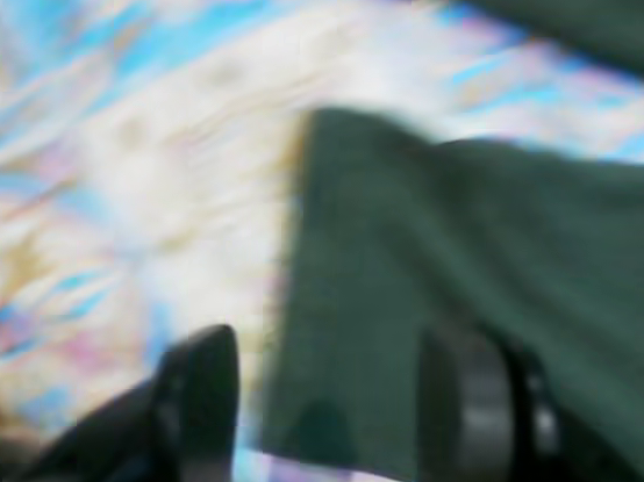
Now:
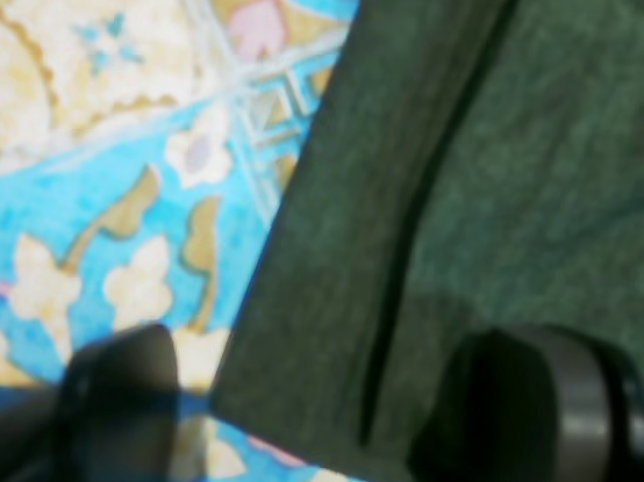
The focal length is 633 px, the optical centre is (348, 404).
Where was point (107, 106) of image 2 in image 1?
out of view
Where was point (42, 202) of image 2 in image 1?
out of view
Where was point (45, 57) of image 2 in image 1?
out of view
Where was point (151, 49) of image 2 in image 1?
out of view
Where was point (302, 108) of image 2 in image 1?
out of view
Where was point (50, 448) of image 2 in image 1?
on the gripper
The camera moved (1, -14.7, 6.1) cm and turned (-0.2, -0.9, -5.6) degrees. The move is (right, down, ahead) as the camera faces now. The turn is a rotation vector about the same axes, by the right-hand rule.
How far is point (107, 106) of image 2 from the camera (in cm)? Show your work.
Same point in image 1: out of view, so can't triangulate
Depth ~ 11.8 cm
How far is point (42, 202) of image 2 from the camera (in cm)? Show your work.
Same point in image 1: out of view, so can't triangulate
Depth ~ 11.8 cm
